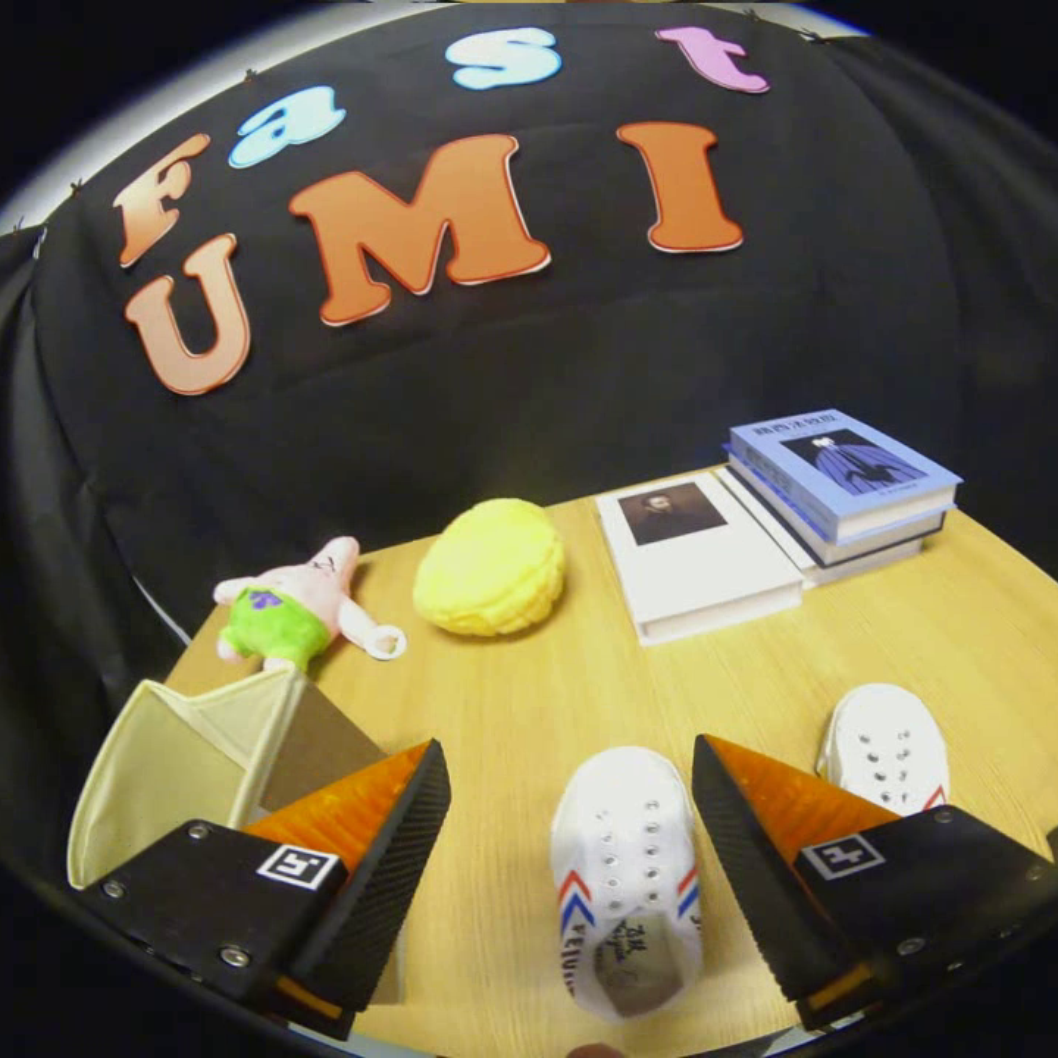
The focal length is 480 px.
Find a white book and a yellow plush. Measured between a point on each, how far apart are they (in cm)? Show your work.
White book: at (707, 575), depth ~ 41.3 cm
Yellow plush: at (491, 575), depth ~ 40.9 cm
Difference in the image plane ~ 18.9 cm
Depth difference = 41.3 - 40.9 = 0.4 cm
Distance = sqrt(difference in the image plane**2 + depth difference**2) = sqrt(18.9**2 + 0.4**2) = 18.9 cm
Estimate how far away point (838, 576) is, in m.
0.406
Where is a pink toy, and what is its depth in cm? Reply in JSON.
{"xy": [296, 607], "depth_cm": 44.8}
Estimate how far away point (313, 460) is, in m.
0.709
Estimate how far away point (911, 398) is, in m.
0.697
